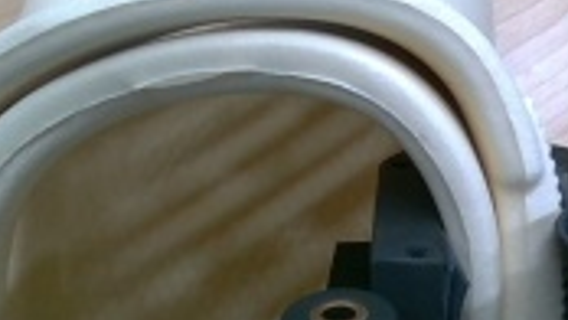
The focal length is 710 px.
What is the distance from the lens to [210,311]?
174mm

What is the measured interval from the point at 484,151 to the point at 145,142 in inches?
4.71

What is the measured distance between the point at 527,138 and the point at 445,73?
0.042ft

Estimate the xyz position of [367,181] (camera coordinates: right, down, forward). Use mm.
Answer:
(22, 6, 185)

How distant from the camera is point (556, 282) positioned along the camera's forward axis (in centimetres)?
8.2

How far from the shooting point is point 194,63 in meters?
0.086

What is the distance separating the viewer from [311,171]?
18.7 cm

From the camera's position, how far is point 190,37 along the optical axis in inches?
3.41

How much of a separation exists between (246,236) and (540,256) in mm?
107

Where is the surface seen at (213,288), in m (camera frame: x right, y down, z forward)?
(-0.016, 0.031, 0.177)

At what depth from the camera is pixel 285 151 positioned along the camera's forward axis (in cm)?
18.9

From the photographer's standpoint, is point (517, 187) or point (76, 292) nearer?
point (517, 187)

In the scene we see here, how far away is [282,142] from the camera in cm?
19.0

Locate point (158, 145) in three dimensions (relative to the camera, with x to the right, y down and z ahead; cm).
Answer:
(-3.1, -0.3, 19.0)

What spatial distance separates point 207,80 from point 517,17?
15.2cm

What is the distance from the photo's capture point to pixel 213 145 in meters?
0.190

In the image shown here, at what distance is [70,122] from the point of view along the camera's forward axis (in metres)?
0.089

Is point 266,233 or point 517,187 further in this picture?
point 266,233

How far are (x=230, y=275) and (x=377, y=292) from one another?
0.340 feet
